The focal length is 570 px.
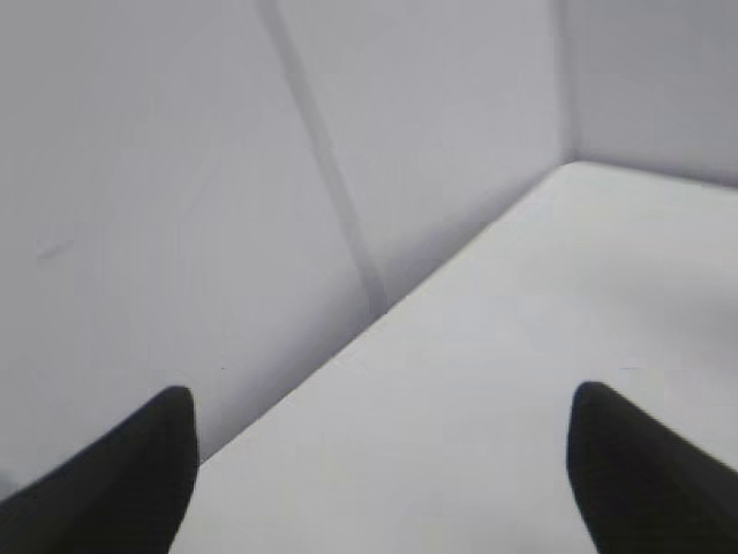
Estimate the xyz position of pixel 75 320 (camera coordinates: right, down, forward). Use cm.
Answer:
(-22.3, 4.7, 43.5)

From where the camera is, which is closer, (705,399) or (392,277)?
(705,399)

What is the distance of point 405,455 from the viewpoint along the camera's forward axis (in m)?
0.48

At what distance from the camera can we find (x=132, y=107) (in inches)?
16.52

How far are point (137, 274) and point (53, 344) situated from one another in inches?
3.08

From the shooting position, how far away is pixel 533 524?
1.335 ft

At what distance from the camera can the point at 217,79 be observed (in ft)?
1.49

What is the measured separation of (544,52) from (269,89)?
39.9 centimetres

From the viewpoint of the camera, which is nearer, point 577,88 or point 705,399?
point 705,399

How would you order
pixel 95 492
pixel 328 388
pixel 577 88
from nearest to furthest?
1. pixel 95 492
2. pixel 328 388
3. pixel 577 88

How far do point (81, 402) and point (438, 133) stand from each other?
1.436ft

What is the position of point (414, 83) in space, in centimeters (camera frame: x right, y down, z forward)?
(4.7, -18.1, 59.0)

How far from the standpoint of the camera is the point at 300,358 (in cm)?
60.4

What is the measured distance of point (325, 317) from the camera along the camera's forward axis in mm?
610

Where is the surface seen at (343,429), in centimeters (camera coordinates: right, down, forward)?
(-2.3, 15.5, 51.2)

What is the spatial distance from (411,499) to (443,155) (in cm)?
37.4

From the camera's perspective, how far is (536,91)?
2.392 feet

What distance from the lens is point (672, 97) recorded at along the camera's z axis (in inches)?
25.68

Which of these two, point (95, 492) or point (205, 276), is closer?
point (95, 492)

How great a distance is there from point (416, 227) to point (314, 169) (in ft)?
0.55

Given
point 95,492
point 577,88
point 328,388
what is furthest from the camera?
point 577,88

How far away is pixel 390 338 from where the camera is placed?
59.7cm

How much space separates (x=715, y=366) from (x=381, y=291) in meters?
0.33
